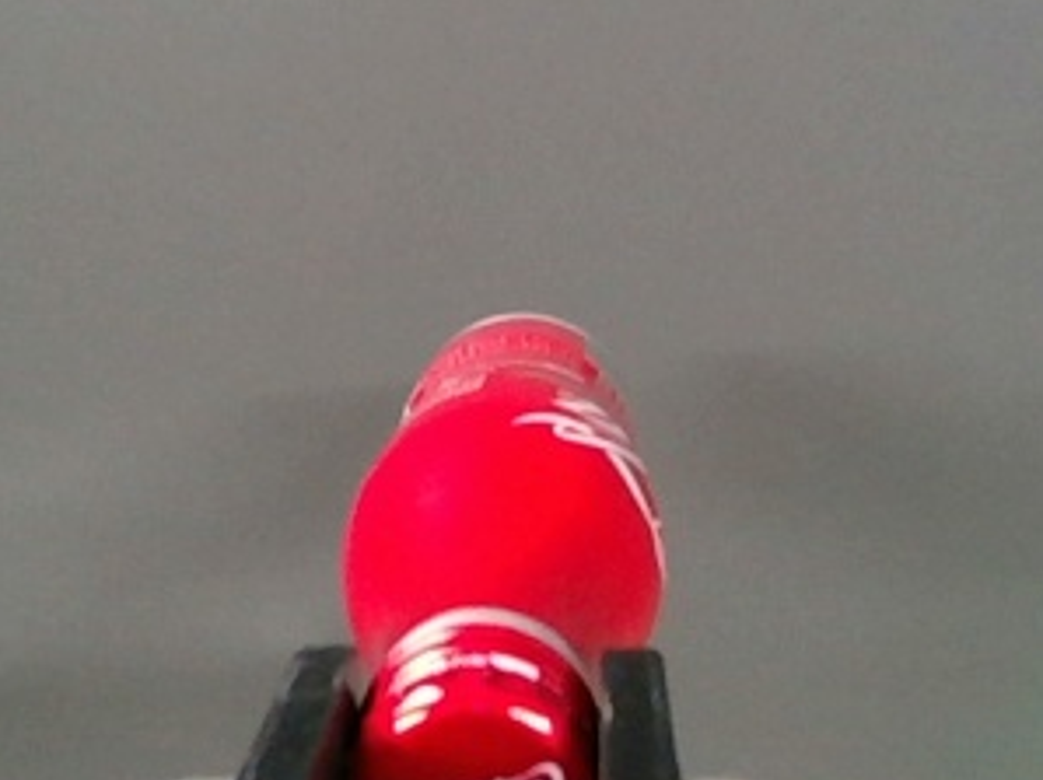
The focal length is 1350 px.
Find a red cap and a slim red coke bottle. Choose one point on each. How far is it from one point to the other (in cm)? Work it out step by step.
Red cap: pixel (477, 739), depth: about 13.5 cm
Slim red coke bottle: pixel (502, 547), depth: about 17.0 cm
Offset in the image plane: about 1.2 cm
Depth offset = 17.0 - 13.5 = 3.5 cm
Total distance = sqrt(offset in the image plane^2 + depth offset^2) = sqrt(1.2^2 + 3.5^2) = 3.7 cm
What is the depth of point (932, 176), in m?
0.43
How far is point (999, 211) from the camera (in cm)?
43.4
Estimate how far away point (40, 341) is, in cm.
43.9
